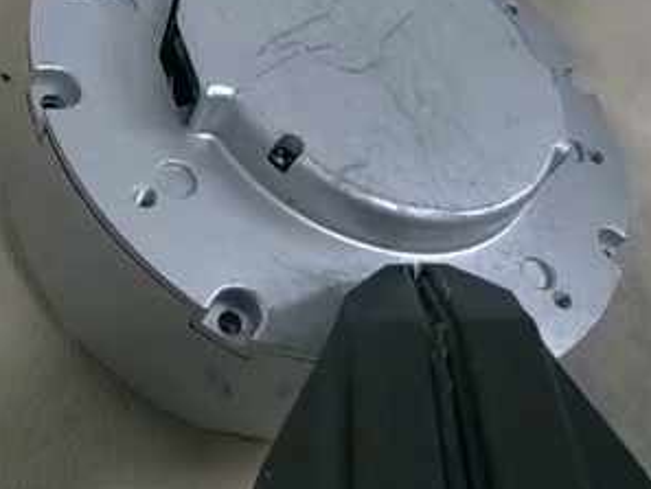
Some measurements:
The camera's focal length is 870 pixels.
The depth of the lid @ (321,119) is 109mm.
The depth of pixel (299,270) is 103mm.
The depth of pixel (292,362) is 100mm.
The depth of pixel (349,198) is 105mm.
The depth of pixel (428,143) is 114mm.
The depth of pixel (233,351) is 99mm.
